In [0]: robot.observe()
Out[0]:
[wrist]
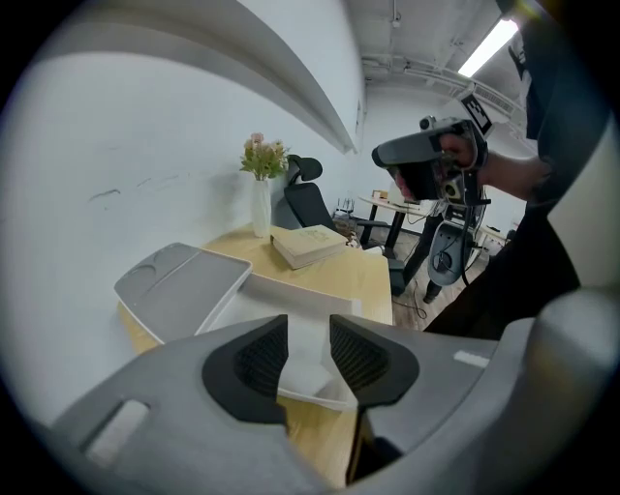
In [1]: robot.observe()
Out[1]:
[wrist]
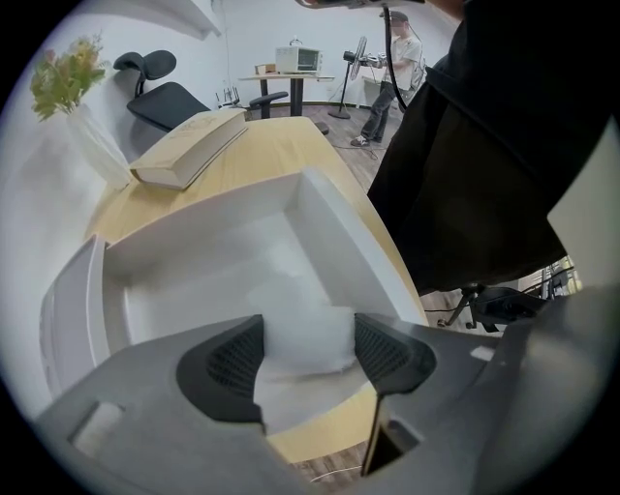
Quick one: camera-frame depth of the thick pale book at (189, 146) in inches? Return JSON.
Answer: {"estimate_in": 6.6}
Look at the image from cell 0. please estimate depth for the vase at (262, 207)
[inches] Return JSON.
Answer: {"estimate_in": 19.8}
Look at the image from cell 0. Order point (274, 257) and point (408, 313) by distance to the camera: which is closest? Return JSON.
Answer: {"estimate": "point (274, 257)"}
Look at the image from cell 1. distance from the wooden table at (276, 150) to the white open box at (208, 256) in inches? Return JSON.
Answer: {"estimate_in": 9.0}
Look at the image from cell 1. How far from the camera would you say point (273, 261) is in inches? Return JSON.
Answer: {"estimate_in": 5.9}
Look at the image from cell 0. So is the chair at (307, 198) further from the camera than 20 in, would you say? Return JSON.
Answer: {"estimate": true}
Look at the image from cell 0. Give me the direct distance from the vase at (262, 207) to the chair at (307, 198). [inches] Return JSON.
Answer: {"estimate_in": 19.8}
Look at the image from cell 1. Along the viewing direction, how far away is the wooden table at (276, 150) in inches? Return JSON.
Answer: {"estimate_in": 9.8}
